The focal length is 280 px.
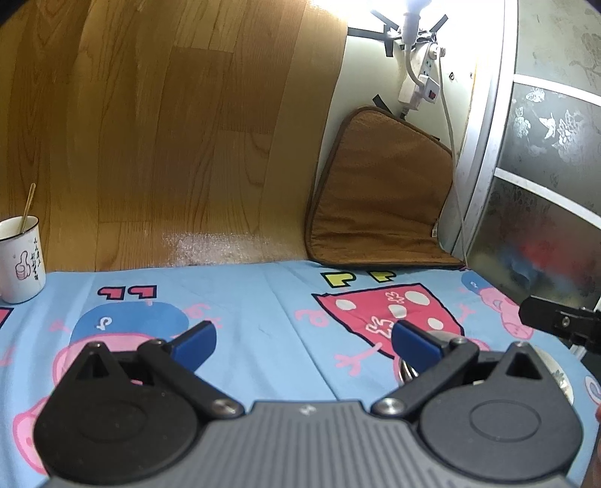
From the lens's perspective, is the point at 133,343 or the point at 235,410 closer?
the point at 235,410

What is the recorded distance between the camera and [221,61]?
12.27 inches

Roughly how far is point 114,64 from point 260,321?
399 mm

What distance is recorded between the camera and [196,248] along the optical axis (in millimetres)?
410

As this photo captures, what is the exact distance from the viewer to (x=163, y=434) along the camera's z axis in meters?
0.043

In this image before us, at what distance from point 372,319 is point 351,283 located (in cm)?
9.6

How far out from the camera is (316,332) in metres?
0.296

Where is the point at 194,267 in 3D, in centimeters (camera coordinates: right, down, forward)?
(-16.1, 1.4, 37.7)

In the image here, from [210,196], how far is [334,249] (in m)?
0.235

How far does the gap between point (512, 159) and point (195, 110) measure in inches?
27.86

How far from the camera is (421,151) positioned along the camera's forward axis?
20.69 inches

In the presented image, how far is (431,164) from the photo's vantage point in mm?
558

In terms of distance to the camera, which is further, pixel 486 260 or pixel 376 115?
pixel 486 260

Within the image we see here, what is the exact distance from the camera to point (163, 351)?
89 millimetres

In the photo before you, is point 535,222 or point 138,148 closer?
point 138,148

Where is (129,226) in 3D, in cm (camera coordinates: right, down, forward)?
(-26.9, -4.6, 36.0)

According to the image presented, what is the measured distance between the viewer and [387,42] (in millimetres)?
398

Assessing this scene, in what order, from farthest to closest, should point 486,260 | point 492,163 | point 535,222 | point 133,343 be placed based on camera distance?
point 486,260, point 492,163, point 535,222, point 133,343

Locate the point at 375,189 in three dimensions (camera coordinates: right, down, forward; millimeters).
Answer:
(132, -131, 521)

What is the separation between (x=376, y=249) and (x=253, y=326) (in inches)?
13.13

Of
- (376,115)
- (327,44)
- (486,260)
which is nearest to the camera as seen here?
(327,44)

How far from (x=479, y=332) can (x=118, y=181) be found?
570 mm

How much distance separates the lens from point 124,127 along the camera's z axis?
0.976ft
